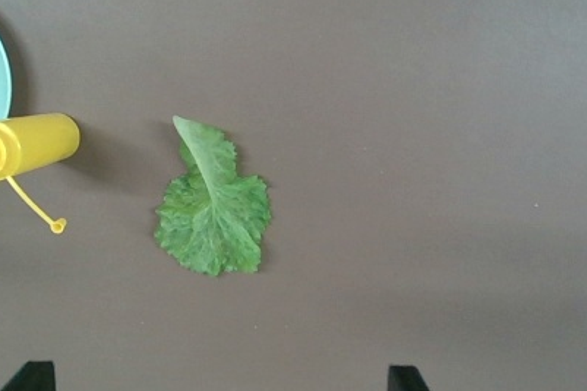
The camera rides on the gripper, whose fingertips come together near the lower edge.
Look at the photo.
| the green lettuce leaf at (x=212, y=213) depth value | 0.56 m |
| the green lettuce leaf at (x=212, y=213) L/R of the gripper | Left |
